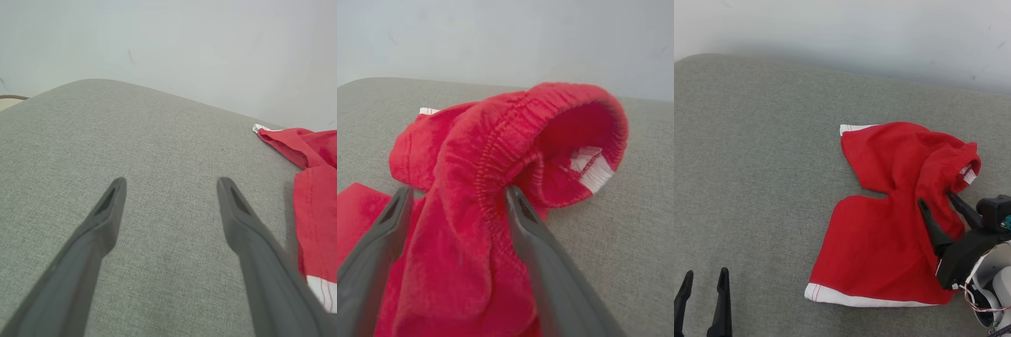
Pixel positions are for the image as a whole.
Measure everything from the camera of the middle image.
**For this photo, is point (573, 171) or the red fabric at (522, 131) closer to the camera?**
The red fabric at (522, 131).

**Distance from the red fabric at (522, 131) to point (360, 58)? No need to be exact.**
~73 cm.

**Give an estimate of the distance between point (476, 54) and point (516, 123). No need to be exact.**
~43 cm.

**Find the depth of point (476, 54). No need to be exact.**
~47 cm.

**Can you measure point (573, 171) to point (513, 153)? No need to be exact.**
~6 cm.

**What depth would a depth sensor at the camera report for point (513, 153)? No need to be exact.**
~10 cm.

**What depth does the camera see point (374, 59) at? No need to be exact.**
~59 cm.

**What depth does the camera see point (516, 123) at? No need to be exact.**
~10 cm.

